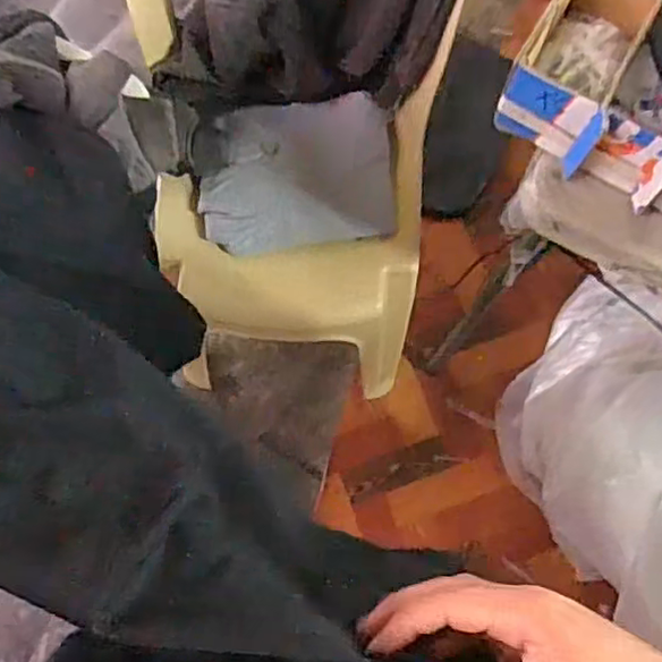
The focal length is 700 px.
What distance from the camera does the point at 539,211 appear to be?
70.9 cm

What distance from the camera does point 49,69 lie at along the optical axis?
0.674 metres

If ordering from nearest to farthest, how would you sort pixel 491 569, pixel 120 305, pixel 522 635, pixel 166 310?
pixel 522 635
pixel 120 305
pixel 166 310
pixel 491 569

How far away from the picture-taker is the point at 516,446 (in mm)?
1263

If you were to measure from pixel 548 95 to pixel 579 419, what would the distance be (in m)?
0.608

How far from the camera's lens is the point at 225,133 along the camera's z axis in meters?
1.021

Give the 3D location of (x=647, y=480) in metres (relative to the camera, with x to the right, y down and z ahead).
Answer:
(0.417, 0.199, 0.927)

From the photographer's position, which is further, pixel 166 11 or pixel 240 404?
pixel 240 404

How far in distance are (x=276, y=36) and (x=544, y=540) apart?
3.097 feet

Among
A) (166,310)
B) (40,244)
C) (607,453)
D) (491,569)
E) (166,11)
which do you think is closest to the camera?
(40,244)

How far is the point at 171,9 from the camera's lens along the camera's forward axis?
0.974 meters

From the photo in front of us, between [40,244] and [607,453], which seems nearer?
[40,244]

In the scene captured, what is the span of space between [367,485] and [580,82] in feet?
2.694

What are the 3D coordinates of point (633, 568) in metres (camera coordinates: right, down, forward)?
(0.405, 0.320, 0.927)

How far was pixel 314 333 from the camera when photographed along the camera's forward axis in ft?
3.333

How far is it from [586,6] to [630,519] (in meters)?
0.621

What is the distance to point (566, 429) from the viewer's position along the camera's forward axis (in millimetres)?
1161

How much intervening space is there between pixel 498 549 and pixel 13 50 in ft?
3.561

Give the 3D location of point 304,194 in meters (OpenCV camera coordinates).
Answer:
(-0.039, -0.189, 1.028)

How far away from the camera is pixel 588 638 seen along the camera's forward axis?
305mm

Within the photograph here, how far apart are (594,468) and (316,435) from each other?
49.4cm

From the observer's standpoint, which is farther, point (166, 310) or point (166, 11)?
point (166, 11)

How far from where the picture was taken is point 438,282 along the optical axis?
4.665 ft
